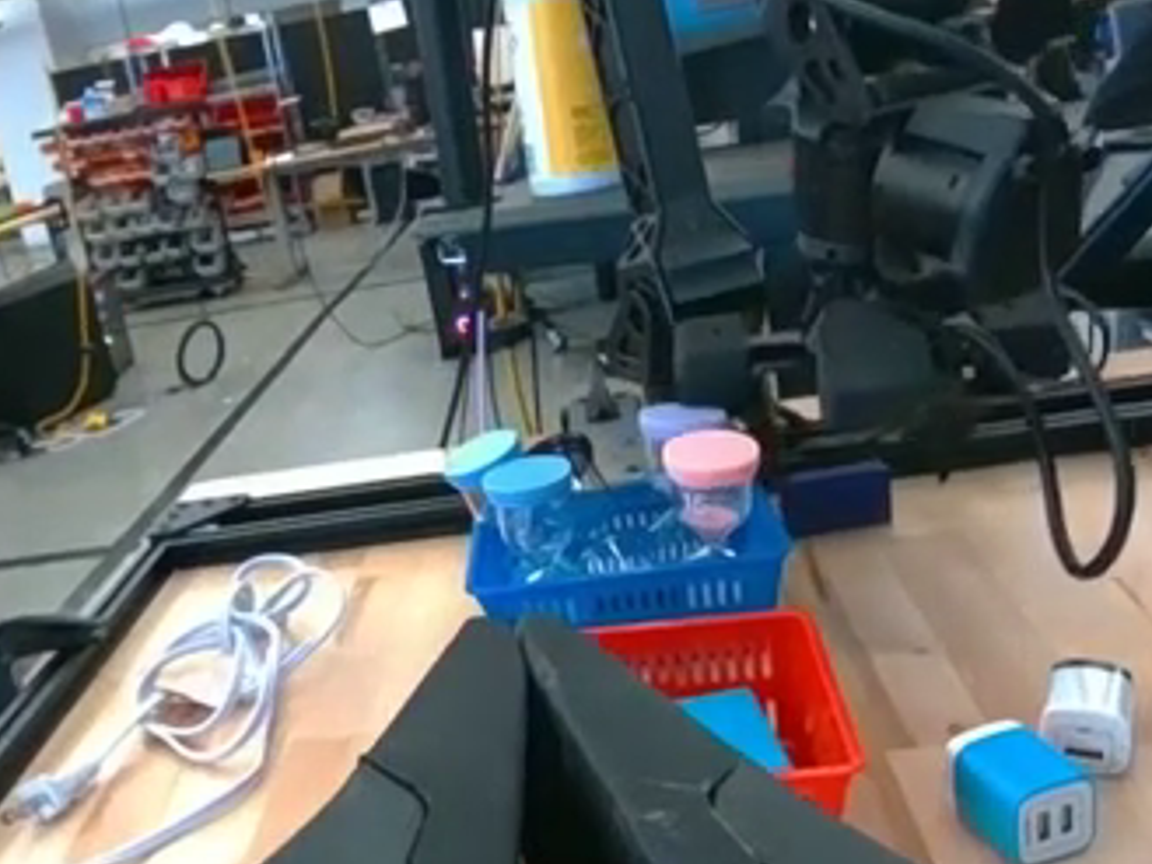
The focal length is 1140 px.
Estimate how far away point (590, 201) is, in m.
1.05
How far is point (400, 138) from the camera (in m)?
4.92
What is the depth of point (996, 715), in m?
0.46
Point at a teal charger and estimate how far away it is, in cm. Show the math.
Location: (1020, 785)
Endpoints: (982, 839), (1055, 750)
Size in pixels = √((1055 − 982)² + (839 − 750)²) = 115 px
Actual size ≈ 3.9 cm
Distance from the camera = focal length × actual size / size in pixels = 1140 × 3.9 / 115 = 38.7 cm
